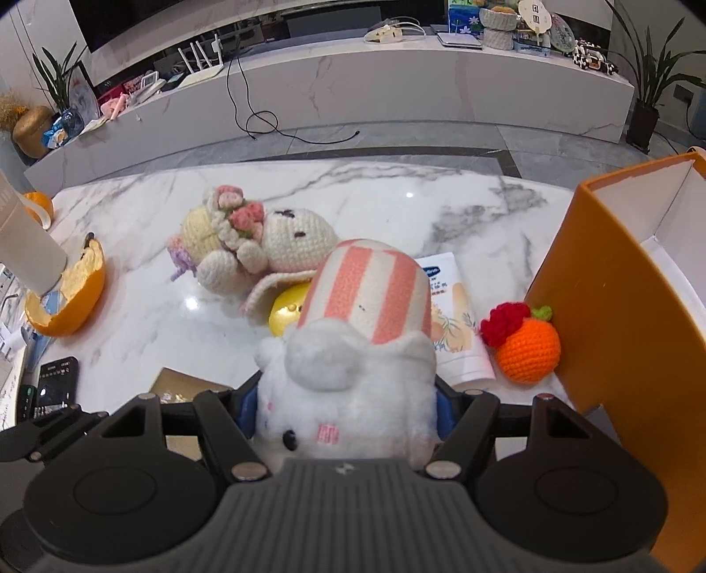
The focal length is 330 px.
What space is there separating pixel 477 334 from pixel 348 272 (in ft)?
0.384

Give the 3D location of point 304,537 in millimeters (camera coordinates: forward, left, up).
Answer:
(40, 7, -36)

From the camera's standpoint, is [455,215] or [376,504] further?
[455,215]

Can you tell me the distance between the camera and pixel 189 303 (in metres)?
0.263

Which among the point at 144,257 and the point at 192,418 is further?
the point at 144,257

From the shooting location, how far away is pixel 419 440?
0.094 meters

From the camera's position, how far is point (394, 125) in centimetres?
110.6

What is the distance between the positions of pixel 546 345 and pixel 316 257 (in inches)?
6.30

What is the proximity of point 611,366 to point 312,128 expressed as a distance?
50.41 inches

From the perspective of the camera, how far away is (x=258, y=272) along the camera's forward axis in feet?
0.737

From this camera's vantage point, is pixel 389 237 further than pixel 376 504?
Yes

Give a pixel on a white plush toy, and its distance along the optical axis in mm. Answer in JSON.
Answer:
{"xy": [349, 388], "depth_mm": 91}

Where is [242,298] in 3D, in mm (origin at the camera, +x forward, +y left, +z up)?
(257, 84, -1)

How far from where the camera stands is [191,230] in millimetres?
212

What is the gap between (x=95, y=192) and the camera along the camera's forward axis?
442mm

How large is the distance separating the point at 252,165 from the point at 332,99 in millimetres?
908

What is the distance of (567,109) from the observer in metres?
0.916

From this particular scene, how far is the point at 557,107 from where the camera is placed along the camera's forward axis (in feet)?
3.028

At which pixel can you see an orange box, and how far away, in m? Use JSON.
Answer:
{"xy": [618, 309], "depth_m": 0.117}
